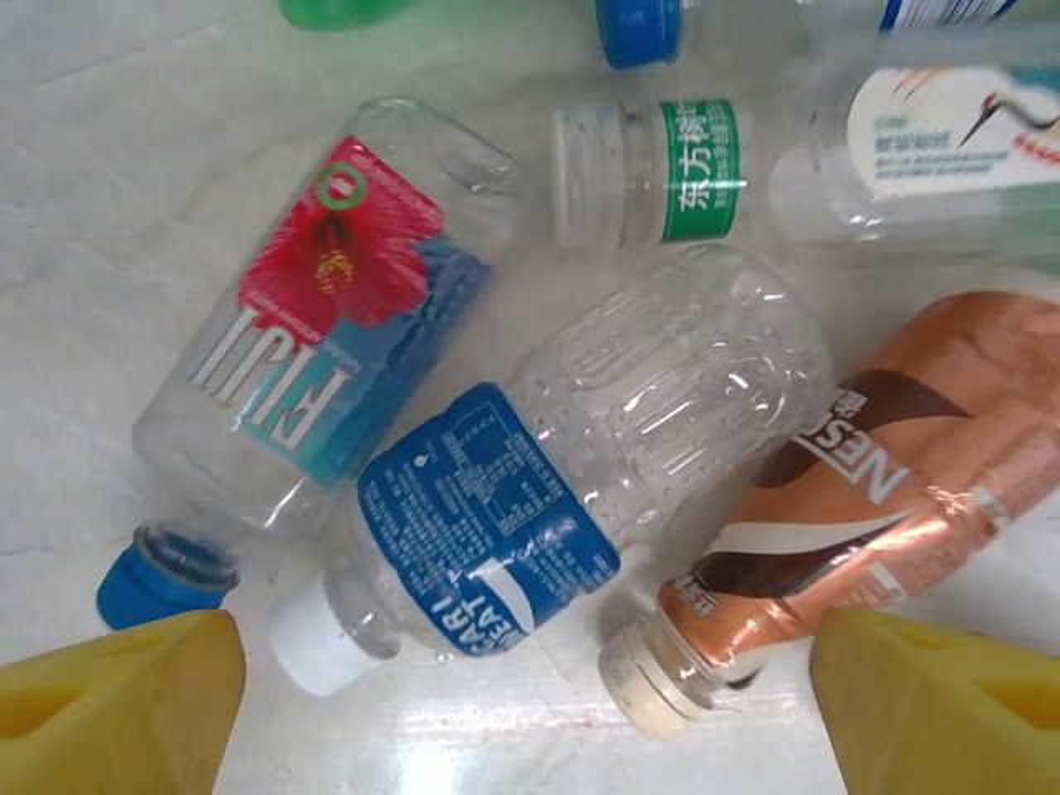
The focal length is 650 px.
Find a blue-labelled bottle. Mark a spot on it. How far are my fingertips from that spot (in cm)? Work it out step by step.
Where the fingertips would meet: at (526, 645), depth ≈ 9.3 cm
Blue-labelled bottle: at (497, 514), depth ≈ 15.2 cm
Forward = object depth - fingertip depth = 15.2 - 9.3 = 5.9 cm
Right of the fingertips ≈ -0.6 cm
Down from the fingertips ≈ -0.8 cm
Straight-line distance = sqrt(forward^2 + right^2 + down^2) = sqrt(5.9^2 + (-0.6)^2 + (-0.8)^2) = 6.0 cm
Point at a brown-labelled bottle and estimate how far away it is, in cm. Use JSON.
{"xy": [845, 497], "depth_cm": 16.7}
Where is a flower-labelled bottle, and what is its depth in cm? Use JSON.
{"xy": [323, 330], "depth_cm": 16.1}
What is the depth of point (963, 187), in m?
0.16
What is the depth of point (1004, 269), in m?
0.17
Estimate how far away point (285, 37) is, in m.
0.21
